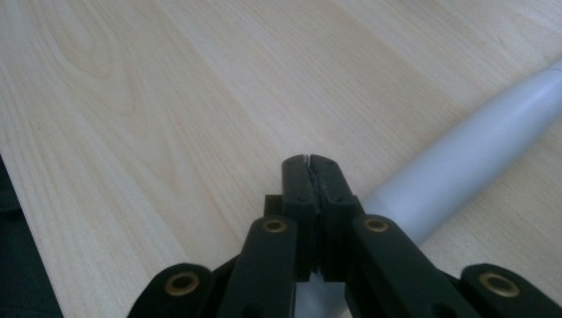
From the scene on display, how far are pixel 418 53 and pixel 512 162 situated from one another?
68 mm

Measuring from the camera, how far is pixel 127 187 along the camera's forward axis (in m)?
0.131

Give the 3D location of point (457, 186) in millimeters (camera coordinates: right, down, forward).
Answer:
(71, 11, 114)

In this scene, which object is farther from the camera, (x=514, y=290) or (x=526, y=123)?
(x=526, y=123)

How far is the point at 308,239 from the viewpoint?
7.6 cm

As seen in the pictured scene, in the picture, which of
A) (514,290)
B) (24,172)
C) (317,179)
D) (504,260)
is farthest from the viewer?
(24,172)

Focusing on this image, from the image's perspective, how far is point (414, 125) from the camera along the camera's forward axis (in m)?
0.134

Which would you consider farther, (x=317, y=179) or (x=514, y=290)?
(x=317, y=179)

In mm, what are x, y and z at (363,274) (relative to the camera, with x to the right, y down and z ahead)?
(19, 26, 65)

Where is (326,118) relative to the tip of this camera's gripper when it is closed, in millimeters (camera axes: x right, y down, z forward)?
(13, -26, 25)

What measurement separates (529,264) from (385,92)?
0.300 feet

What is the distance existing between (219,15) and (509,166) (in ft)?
0.544

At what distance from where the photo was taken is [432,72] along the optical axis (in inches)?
5.68

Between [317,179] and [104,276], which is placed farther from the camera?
[104,276]

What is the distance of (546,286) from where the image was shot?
0.351 feet

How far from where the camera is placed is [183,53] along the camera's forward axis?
0.517 feet

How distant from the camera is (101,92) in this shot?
0.151 metres

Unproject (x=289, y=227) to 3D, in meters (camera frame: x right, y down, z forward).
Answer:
(0.002, 0.017, 0.070)

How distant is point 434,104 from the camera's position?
0.451 feet

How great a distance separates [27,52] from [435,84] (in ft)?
0.738

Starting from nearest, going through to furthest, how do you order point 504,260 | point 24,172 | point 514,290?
point 514,290
point 504,260
point 24,172

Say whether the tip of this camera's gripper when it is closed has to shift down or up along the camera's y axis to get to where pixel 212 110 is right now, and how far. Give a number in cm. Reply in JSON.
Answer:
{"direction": "up", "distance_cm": 3.0}

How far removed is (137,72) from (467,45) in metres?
0.175

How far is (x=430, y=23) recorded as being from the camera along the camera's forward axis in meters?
0.156

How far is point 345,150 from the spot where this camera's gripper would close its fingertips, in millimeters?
30

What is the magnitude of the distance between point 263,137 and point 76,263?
0.314 feet

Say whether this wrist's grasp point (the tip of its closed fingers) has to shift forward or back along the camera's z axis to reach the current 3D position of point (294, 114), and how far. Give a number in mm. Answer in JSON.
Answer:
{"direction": "forward", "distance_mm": 27}
